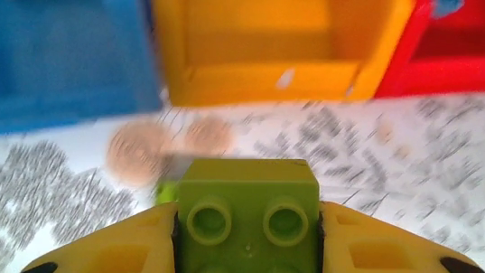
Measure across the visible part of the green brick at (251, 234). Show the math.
Physical span ≈ 3.1 cm
Edges: (177, 234), (319, 234)
Span in the image = 319 − 177 = 142 px
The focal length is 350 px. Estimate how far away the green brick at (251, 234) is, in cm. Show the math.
Depth = focal length × physical span / span in the image = 350 × 3.1 / 142 = 7.6 cm
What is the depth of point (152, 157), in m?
0.219
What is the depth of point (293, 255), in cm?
7.6
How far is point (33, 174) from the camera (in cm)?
20.9
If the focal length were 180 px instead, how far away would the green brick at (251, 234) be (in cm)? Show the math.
Depth = focal length × physical span / span in the image = 180 × 3.1 / 142 = 3.9 cm
